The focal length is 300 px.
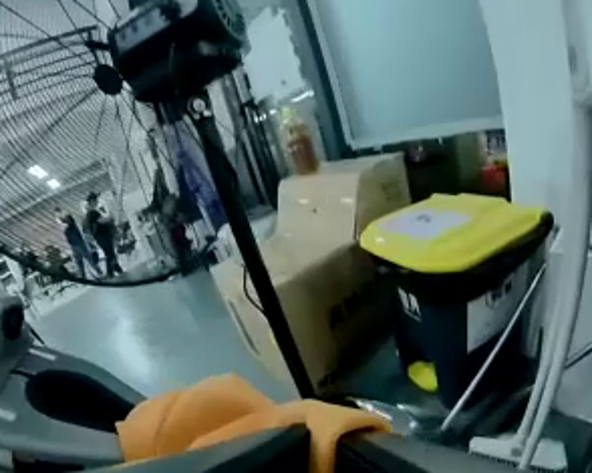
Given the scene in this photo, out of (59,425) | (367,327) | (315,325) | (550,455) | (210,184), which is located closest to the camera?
(59,425)

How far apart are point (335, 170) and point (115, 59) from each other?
864mm

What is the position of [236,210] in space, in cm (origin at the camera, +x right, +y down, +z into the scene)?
(-10.7, -4.8, 55.1)

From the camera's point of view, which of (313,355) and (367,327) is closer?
(313,355)

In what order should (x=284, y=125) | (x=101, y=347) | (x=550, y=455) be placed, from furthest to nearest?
(x=101, y=347)
(x=284, y=125)
(x=550, y=455)

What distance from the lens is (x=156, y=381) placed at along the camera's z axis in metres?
1.400

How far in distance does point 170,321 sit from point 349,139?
65.86 inches

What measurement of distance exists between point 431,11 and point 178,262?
2.732 metres

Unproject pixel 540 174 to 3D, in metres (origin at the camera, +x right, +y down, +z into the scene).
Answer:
(0.590, -0.171, 0.616)

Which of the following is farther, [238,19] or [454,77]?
[454,77]

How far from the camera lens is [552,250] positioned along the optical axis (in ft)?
1.678

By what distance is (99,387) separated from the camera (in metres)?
0.158

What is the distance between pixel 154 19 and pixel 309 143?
938 millimetres

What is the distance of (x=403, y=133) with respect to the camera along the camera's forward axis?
128.1 centimetres

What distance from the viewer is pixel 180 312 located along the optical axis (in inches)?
83.90

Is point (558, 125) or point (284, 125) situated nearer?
point (558, 125)

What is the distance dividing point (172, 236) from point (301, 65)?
1.994 m

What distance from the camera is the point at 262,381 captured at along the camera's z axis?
1162 mm

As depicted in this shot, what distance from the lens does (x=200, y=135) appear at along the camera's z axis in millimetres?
512

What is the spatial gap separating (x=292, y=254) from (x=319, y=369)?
0.392m

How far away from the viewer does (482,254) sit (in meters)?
0.553

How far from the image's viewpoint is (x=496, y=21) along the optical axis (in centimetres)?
56.2

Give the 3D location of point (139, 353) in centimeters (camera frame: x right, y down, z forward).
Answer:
(-99.6, 70.7, 173.8)
